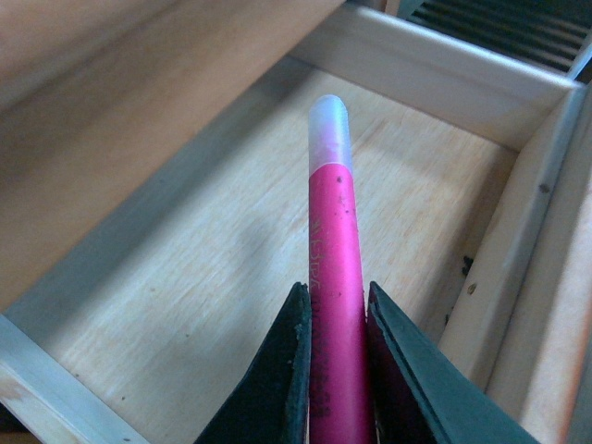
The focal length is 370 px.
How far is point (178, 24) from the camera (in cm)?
13.6
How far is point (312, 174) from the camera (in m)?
0.124
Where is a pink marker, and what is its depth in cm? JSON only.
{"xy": [342, 418], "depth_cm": 7.5}
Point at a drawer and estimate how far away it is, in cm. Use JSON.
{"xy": [136, 335], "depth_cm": 23.9}
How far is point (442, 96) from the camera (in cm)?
33.0
